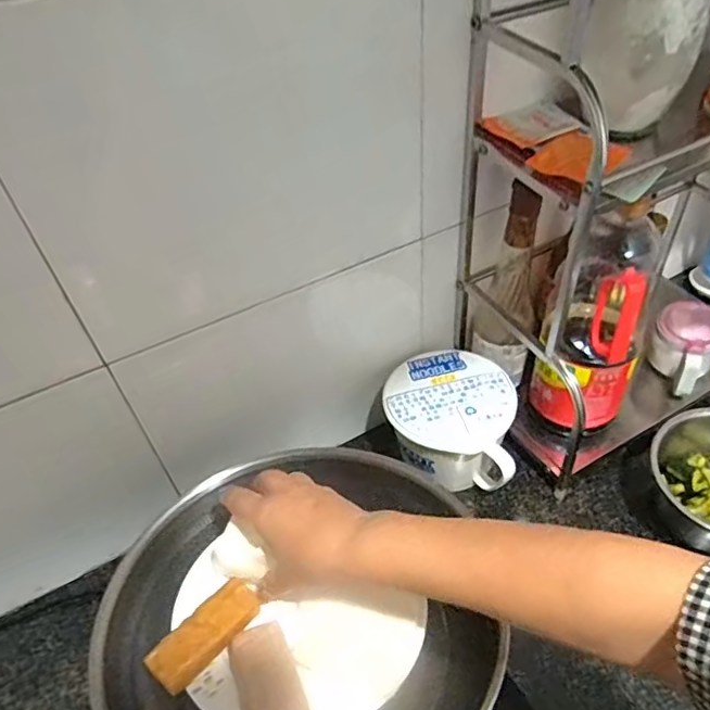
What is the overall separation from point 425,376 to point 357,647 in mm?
341

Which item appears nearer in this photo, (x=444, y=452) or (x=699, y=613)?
(x=699, y=613)

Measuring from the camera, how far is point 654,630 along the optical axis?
28.0 centimetres

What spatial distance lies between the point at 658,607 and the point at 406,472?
0.306 meters

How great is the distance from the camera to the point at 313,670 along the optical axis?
17.13 inches

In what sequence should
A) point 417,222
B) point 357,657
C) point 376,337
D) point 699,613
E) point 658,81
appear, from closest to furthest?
point 699,613, point 357,657, point 658,81, point 417,222, point 376,337

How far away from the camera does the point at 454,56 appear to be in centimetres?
57.0

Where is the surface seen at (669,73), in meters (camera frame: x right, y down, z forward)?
(0.276, -0.237, 0.553)

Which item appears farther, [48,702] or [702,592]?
[48,702]

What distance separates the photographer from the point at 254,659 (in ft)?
1.430

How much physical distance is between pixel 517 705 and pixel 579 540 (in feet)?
1.054

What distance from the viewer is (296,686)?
1.388ft

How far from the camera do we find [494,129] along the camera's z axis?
23.42 inches

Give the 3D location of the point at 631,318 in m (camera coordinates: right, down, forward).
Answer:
(0.287, -0.034, 0.613)

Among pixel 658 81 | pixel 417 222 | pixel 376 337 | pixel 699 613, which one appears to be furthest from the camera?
pixel 376 337

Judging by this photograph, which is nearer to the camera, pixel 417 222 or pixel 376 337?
pixel 417 222

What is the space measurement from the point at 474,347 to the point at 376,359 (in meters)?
0.122

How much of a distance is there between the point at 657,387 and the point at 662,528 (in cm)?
21.6

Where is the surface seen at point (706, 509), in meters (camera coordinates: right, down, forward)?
(0.397, 0.173, 0.622)

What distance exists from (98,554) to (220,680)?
30.7 cm

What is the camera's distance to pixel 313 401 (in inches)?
29.81

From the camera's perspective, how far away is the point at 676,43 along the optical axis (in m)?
0.532

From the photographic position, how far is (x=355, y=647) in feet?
1.471
